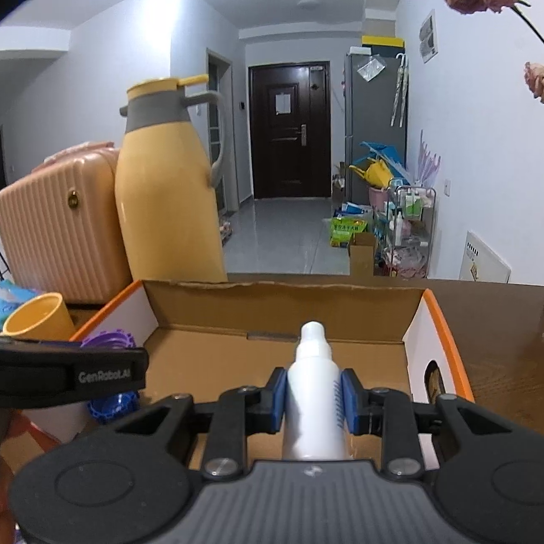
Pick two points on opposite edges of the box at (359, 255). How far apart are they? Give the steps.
True size ≈ 17.6 cm
Edge pixels: (348, 255), (375, 255)
Size in pixels = 375 − 348 = 27 px
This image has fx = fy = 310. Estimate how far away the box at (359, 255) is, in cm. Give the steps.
Depth = focal length × true size / size in pixels = 310 × 17.6 / 27 = 202.1 cm
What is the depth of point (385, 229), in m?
2.148
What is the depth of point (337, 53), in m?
3.347
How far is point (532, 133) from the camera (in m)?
0.685
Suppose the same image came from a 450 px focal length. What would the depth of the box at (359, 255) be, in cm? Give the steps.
Depth = focal length × true size / size in pixels = 450 × 17.6 / 27 = 293.3 cm
